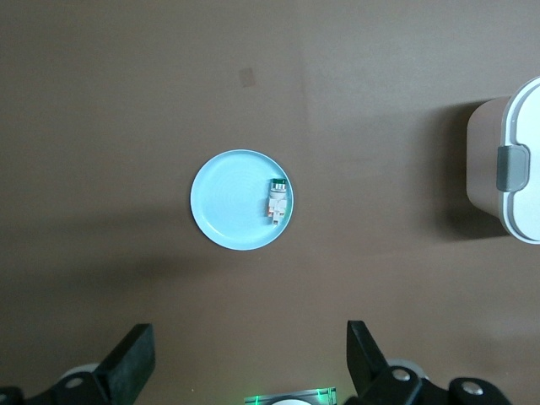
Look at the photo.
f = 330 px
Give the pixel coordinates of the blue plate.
column 229, row 212
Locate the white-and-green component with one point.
column 278, row 201
